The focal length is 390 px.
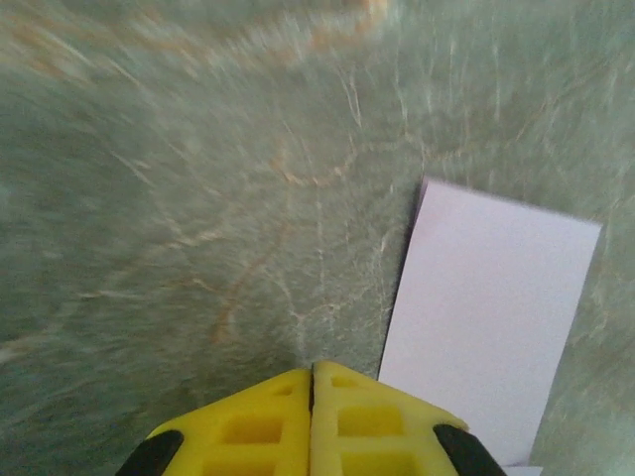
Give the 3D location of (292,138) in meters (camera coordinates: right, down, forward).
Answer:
(-0.005, -0.022, 0.086)

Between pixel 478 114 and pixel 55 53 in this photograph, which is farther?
pixel 478 114

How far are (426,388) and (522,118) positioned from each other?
96 millimetres

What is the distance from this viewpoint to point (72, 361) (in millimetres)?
70

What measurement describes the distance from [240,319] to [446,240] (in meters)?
0.068

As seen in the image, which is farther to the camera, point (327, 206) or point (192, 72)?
point (327, 206)

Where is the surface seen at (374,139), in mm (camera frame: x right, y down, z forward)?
(16, -25, 98)

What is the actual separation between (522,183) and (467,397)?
0.079 metres

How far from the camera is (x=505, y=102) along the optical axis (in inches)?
4.89

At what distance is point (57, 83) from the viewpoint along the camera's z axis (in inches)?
2.45

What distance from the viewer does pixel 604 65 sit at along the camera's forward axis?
15.4cm

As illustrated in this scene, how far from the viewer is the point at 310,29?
0.084 meters

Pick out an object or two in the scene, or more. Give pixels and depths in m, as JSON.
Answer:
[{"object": "paper", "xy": [486, 317], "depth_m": 0.139}]

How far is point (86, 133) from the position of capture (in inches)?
2.58

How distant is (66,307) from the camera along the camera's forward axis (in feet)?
0.224

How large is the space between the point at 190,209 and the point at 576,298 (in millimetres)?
177

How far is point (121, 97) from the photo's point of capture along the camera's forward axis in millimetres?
67
